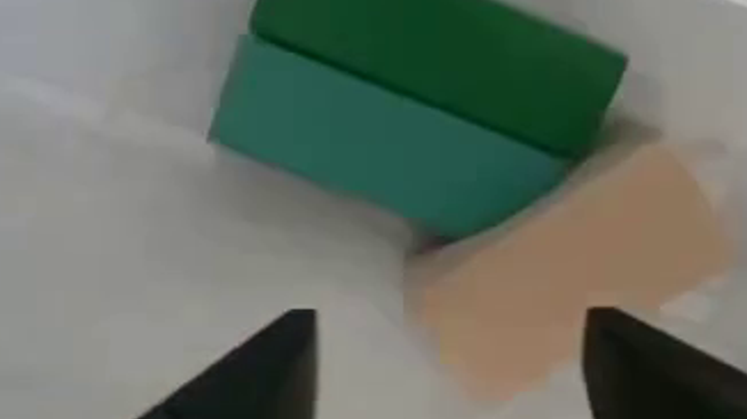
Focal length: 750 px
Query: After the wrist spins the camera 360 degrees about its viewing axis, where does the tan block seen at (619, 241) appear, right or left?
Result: right
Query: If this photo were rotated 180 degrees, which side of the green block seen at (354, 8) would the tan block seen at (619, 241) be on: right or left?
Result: left
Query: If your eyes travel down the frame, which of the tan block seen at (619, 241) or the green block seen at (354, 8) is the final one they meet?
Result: the tan block
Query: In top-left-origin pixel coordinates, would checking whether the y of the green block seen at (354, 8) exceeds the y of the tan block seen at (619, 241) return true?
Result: no
